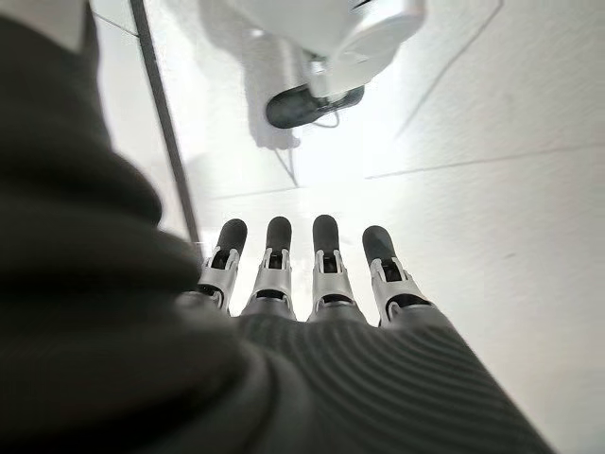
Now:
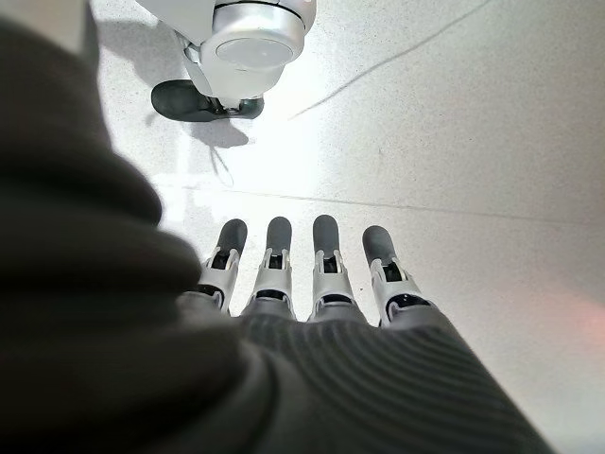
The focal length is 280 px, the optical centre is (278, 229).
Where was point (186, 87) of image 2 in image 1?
[297, 94]
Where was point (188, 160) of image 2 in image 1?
[303, 160]
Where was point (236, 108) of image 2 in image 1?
[342, 100]
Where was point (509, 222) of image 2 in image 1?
out of view
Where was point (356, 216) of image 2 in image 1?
[491, 174]
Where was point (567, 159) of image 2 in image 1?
out of view
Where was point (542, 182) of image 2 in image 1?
out of view
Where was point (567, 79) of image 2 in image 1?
out of view
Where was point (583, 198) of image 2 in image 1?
out of view
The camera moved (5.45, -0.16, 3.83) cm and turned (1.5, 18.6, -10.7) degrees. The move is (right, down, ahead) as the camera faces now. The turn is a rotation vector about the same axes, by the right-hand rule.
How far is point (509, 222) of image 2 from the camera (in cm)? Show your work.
Match in image 1: out of view, so can't triangulate
Depth by eye: about 60.0 cm
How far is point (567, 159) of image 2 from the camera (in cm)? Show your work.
Match in image 1: out of view, so can't triangulate
Depth by eye: about 58.1 cm
